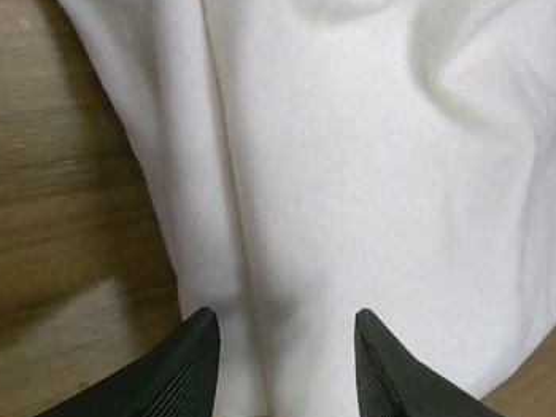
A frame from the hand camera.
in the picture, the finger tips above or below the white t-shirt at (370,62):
Below.
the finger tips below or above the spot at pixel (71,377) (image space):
Above.
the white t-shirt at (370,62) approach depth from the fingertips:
6.2 centimeters.
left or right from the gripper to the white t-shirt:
Right.
